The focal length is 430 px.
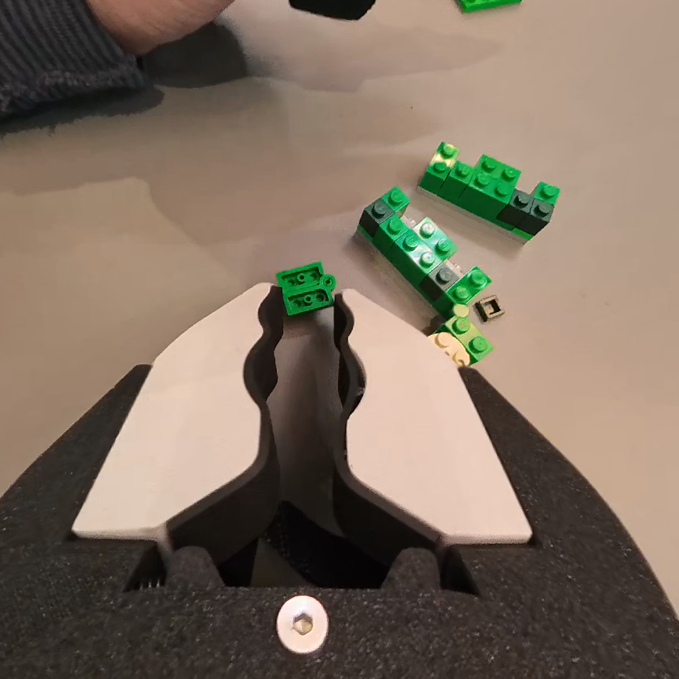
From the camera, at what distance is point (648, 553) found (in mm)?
150

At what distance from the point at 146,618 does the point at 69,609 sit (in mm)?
12

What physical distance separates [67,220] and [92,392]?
0.214 feet

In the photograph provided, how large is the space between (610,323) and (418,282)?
0.254 feet

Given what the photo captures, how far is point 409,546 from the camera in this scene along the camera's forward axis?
0.223 feet

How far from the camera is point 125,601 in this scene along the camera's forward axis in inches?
1.99

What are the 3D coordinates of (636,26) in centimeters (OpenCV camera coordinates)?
(14.6, -15.6, 22.2)

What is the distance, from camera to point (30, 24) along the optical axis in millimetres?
126

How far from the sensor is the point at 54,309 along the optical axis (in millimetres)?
141

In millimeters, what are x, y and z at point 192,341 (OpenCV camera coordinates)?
(-34, 0, 98)

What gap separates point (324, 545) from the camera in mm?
135

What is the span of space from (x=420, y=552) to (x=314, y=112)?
174 mm

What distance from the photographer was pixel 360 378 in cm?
9.2

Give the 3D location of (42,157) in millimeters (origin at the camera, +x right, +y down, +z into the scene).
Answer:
(-114, -70, 155)

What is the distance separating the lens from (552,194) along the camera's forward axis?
163 millimetres

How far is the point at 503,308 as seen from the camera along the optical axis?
167 millimetres
